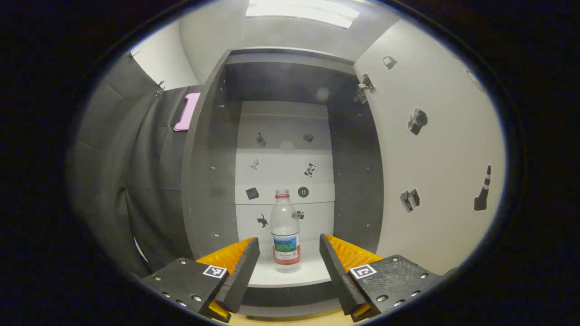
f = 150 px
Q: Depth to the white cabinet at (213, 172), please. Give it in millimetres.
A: 275 mm.
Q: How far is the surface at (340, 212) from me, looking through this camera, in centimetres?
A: 45.3 cm.
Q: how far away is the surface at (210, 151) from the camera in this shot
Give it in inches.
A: 10.1 in.
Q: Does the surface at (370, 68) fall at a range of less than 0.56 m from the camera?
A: Yes.
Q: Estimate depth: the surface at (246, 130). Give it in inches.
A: 20.8 in.
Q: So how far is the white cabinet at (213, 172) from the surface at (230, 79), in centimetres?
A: 30.5 cm.
